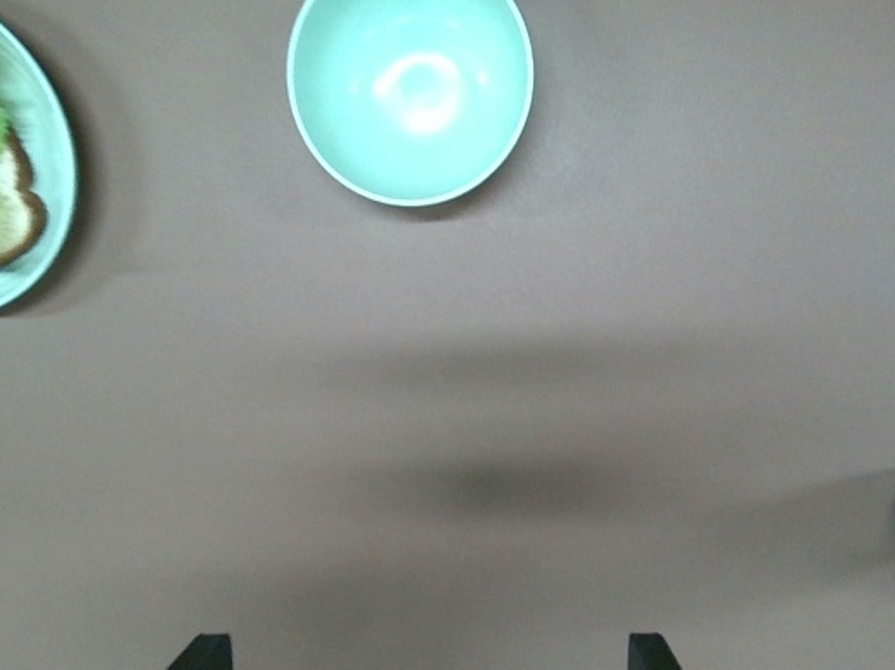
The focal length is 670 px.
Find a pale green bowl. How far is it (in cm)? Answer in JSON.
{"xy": [409, 63], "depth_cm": 39.8}
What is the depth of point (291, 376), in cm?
45.6
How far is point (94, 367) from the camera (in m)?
0.46
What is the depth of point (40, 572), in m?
0.50
